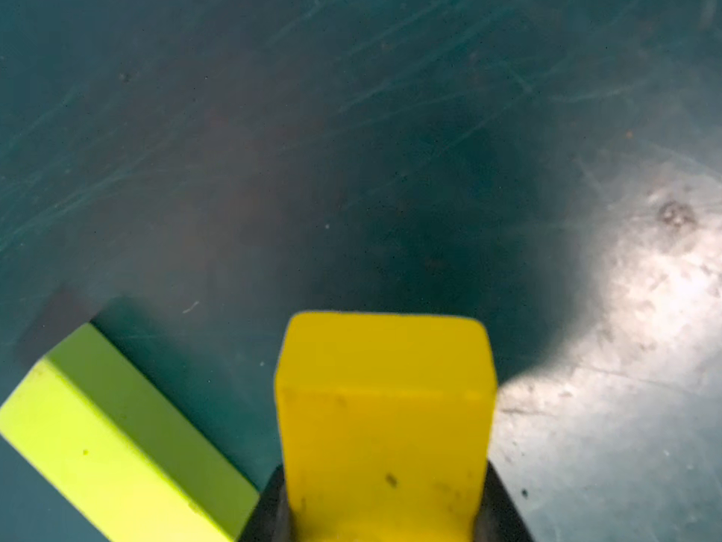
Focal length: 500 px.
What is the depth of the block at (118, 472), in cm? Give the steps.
Actual size ≈ 3.2 cm
Opposite edges: (80, 511), (178, 412)
Size in the image = √((178 − 80)² + (511 − 412)²) = 139 px
Depth = focal length × actual size / size in the image = 500 × 3.2 / 139 = 11.5 cm
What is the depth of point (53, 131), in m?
0.111
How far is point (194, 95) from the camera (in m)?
0.101
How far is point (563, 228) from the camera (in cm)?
9.3
